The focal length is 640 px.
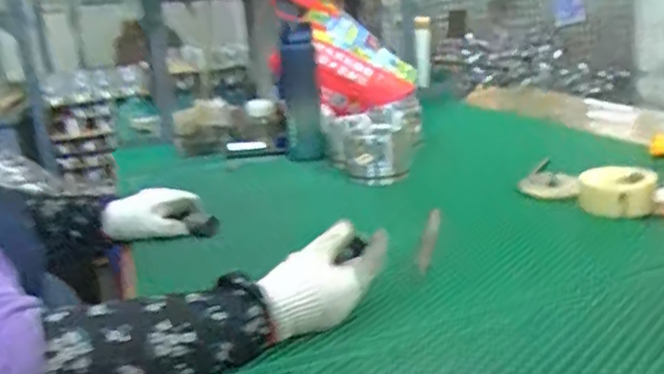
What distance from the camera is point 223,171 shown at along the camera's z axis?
4.086 feet

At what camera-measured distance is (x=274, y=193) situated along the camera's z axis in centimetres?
121.6

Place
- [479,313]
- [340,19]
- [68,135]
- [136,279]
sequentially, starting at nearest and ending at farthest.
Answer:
[479,313] → [136,279] → [340,19] → [68,135]

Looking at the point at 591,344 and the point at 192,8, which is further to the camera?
the point at 192,8

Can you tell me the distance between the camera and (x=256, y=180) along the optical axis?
1225 mm

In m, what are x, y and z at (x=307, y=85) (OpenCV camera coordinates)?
(-0.046, -0.189, 1.188)

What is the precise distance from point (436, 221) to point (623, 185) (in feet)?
0.82

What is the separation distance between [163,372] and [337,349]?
15.9 cm

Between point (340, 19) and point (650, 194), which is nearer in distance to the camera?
point (650, 194)

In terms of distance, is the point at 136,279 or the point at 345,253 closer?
the point at 345,253

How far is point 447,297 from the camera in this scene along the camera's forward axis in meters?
0.68

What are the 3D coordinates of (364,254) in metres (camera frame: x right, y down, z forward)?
(0.033, 0.068, 0.641)

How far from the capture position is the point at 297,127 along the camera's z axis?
122.0cm

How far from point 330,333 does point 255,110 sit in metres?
0.79

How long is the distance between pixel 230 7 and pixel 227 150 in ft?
1.80

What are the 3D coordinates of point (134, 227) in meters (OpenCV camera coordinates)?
(-0.271, 0.056, 0.877)

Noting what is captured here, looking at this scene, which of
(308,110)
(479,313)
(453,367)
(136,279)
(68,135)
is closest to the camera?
(453,367)

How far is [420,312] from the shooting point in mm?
646

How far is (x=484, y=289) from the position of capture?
0.69m

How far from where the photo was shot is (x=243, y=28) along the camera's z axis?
1.85 m

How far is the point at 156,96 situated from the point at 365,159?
3.819ft

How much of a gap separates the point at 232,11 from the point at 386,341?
1.29 m

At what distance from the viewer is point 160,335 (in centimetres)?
53.8
